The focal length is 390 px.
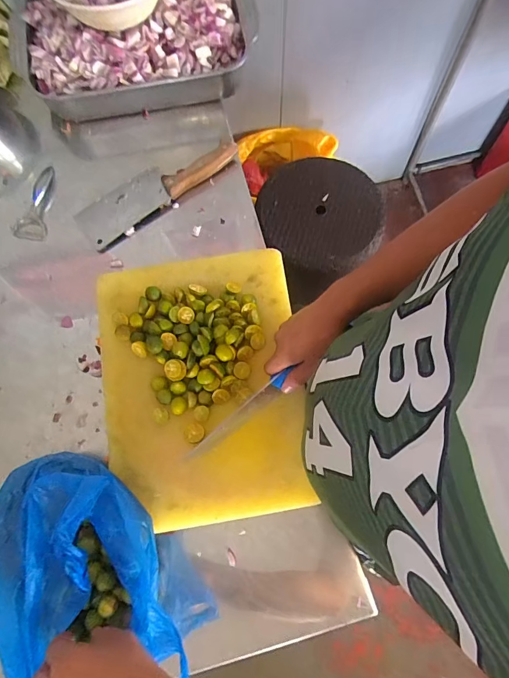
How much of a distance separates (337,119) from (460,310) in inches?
48.67

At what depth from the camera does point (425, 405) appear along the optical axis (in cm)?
22.6

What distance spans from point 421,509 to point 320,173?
2.867ft

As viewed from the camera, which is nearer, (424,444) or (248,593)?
(424,444)

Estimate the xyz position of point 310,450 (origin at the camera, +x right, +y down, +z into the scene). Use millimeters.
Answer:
(55, 110, 374)

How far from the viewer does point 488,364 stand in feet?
0.626

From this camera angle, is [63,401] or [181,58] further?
[181,58]

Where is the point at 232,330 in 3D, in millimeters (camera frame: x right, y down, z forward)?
(-32, -12, 583)

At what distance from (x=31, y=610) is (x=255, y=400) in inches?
14.41

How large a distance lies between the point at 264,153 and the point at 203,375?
2.949 feet

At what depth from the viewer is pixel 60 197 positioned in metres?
0.711

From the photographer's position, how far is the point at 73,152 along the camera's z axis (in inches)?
32.73

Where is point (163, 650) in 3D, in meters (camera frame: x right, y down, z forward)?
(-0.105, 0.365, 0.441)

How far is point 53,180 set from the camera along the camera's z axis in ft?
2.384

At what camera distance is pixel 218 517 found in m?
0.528

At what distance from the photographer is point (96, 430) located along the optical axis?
23.52 inches

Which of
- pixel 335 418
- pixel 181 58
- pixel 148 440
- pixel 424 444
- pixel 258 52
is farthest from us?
pixel 258 52

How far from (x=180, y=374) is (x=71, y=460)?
7.33 inches

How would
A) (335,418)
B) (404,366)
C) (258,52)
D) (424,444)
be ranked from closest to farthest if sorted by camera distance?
(424,444) < (404,366) < (335,418) < (258,52)

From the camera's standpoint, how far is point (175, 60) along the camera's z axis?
0.694m

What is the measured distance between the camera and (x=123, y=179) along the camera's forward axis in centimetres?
71.9

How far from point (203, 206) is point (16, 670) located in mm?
676

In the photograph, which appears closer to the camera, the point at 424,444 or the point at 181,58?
the point at 424,444
